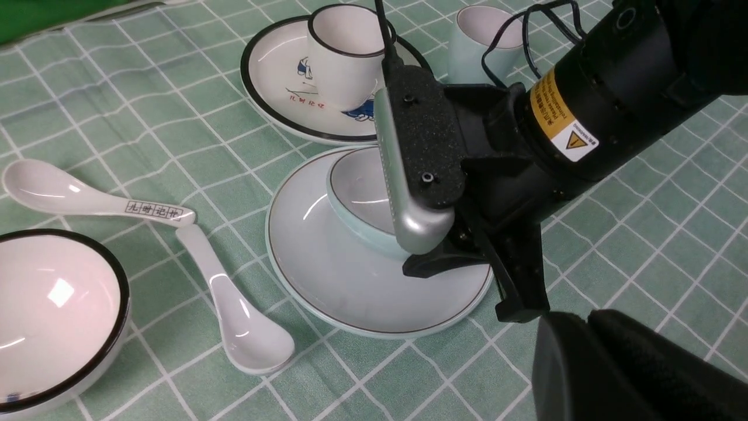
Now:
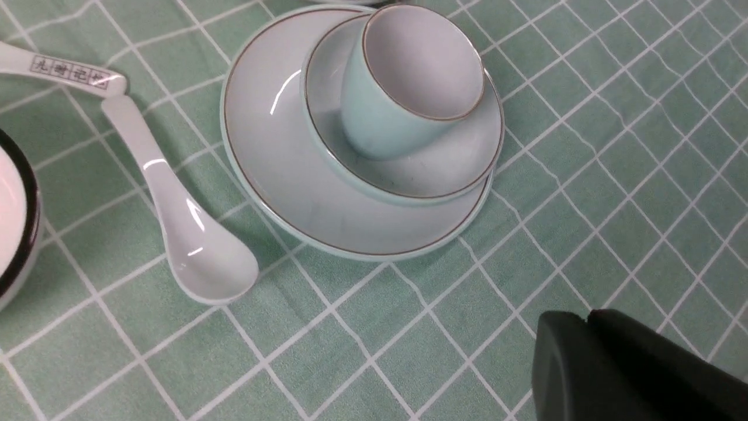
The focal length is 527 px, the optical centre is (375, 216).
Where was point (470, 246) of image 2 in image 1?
[481, 326]
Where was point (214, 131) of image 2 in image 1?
[261, 246]
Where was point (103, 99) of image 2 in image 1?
[177, 228]
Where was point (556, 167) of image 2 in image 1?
[555, 258]
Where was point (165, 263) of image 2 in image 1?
[221, 350]
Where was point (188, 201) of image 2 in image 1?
[240, 299]
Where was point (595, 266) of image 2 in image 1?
hidden
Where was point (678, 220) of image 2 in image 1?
[684, 297]
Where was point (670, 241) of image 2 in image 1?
[678, 316]
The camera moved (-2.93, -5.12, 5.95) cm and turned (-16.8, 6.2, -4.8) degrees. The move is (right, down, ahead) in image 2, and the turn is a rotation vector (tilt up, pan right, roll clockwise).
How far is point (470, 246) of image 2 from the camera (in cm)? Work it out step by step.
Same point in image 1: (481, 326)
Lens distortion: small
Without the rotation = (481, 326) rotated by (16.8, -6.2, 4.8) degrees = (418, 175)
Shift in y = 175 - 246 = -71 px
Pixels from centre = 175 - 216 = -41 px
Depth = (focal length * move down - pixels from centre * move ahead) / shift = (527 * (-5.12) - (-41) * 5.95) / (-71) = (-2698.24 - (-243.95)) / (-71) = -2454.29 / (-71) = 34.6 cm
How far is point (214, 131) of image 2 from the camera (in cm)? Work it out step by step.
Same point in image 1: (261, 246)
Lens distortion: small
Without the rotation = (261, 246) rotated by (16.8, -6.2, 4.8) degrees = (199, 75)
Shift in y = 75 - 131 = -56 px
Pixels from centre = 75 - 216 = -141 px
Depth = (focal length * move down - pixels from centre * move ahead) / shift = (527 * (-5.12) - (-141) * 5.95) / (-56) = (-2698.24 - (-838.95)) / (-56) = -1859.29 / (-56) = 33.2 cm
